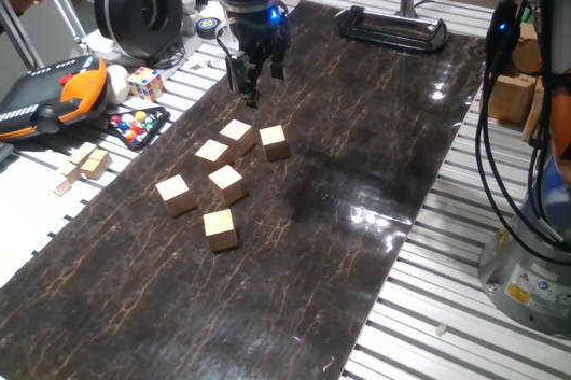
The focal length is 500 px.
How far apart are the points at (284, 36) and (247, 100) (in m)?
0.127
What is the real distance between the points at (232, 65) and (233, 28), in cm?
5.3
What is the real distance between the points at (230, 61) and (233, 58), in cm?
0.8
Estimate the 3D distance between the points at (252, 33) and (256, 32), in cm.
0.7
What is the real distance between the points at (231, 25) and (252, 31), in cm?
3.8
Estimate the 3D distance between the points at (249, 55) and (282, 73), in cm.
11.7
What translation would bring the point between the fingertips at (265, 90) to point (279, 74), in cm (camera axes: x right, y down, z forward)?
2.2, -3.2, 2.0
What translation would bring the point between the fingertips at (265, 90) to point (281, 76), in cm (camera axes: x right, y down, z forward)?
2.5, -2.9, 2.1
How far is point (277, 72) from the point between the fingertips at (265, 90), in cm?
4.4
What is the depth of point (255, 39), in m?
0.728
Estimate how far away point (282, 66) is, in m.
0.844
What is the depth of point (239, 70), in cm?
73.2
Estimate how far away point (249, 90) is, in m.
0.781
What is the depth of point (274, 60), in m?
0.843
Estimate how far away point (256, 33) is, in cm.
72.1
